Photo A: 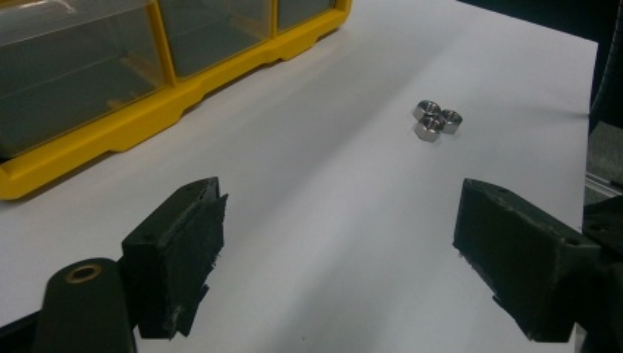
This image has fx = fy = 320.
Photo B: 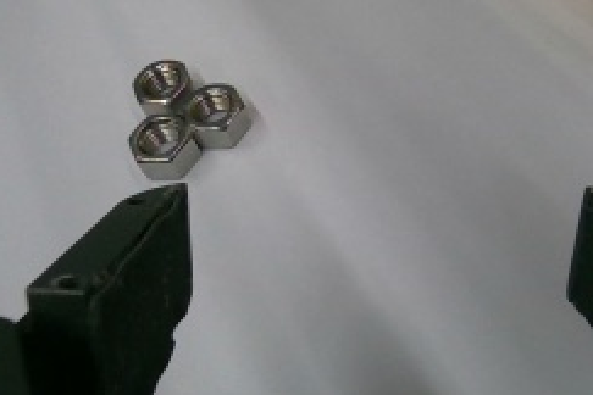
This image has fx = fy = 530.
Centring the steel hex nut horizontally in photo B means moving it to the right.
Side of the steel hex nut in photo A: right.
